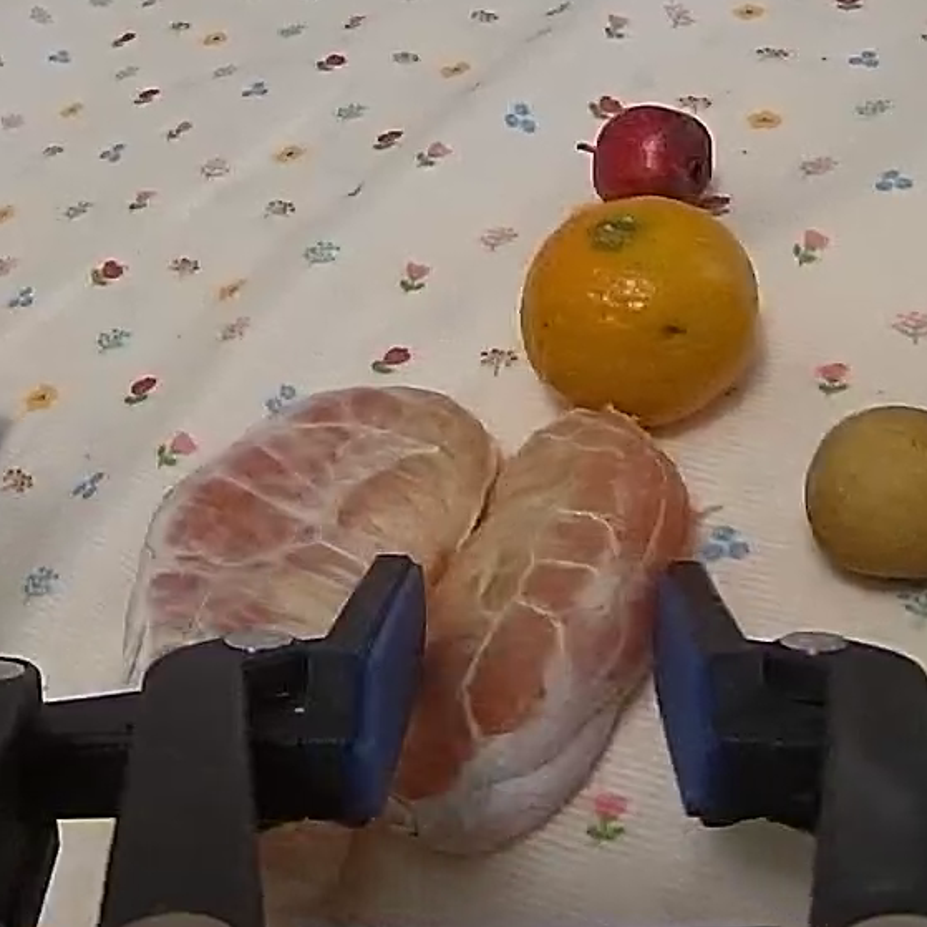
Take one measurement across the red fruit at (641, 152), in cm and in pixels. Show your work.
Actual size ≈ 2.4 cm
Edges: (592, 151), (712, 154)
Size in the image = √((712 − 592)² + (154 − 151)²) = 120 px
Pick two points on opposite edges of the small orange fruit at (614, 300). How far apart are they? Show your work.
Actual size ≈ 3.9 cm
Edges: (525, 276), (754, 338)
Size in the image = √((754 − 525)² + (338 − 276)²) = 237 px
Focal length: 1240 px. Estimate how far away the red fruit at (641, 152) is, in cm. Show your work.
Distance = focal length × actual size / size in the image = 1240 × 2.4 / 120 = 24.8 cm
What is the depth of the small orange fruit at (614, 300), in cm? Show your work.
Distance = focal length × actual size / size in the image = 1240 × 3.9 / 237 = 20.4 cm
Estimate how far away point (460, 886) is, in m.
0.15
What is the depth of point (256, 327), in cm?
24.4
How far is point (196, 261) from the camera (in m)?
0.27
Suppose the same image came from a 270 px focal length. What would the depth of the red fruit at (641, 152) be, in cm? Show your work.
Distance = focal length × actual size / size in the image = 270 × 2.4 / 120 = 5.4 cm
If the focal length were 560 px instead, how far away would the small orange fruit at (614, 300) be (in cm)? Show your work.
Distance = focal length × actual size / size in the image = 560 × 3.9 / 237 = 9.2 cm
